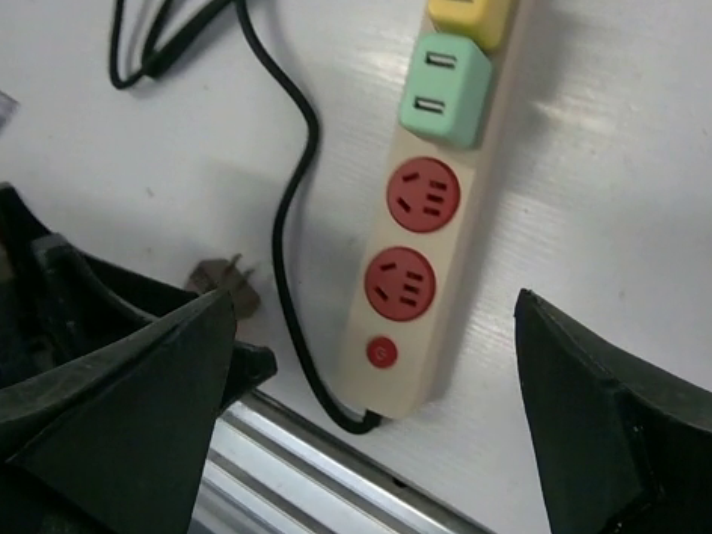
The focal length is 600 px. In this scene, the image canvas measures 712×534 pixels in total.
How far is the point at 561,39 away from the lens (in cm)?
27.6

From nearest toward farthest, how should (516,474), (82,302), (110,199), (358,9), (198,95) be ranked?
(82,302) → (516,474) → (358,9) → (198,95) → (110,199)

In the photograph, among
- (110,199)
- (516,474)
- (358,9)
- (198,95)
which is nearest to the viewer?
(516,474)

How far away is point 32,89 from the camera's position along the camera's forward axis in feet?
1.570

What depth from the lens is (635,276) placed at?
265 mm

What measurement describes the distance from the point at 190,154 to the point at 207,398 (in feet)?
0.964

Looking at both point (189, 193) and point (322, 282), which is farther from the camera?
point (189, 193)

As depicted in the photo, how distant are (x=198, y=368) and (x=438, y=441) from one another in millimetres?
217

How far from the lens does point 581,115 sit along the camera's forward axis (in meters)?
0.273

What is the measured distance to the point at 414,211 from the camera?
284 millimetres

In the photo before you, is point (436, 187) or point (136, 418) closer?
point (136, 418)

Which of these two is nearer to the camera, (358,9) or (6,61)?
(358,9)

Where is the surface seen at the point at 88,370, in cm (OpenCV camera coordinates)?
(-4.2, 1.6, 9.8)

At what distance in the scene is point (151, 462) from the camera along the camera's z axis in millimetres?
105

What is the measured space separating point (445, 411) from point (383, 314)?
6.5 centimetres

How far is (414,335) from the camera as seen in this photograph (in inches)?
11.42

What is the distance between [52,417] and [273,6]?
1.096ft

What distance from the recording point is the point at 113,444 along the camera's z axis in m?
0.092

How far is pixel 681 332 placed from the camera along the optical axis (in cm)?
25.7

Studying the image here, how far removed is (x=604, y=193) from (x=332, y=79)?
0.166 meters

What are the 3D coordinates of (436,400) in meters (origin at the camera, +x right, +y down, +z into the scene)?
(0.043, 0.071, 0.317)

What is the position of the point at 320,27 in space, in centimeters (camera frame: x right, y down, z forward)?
(-2.1, -14.1, 34.3)

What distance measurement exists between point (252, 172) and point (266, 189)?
1.5cm
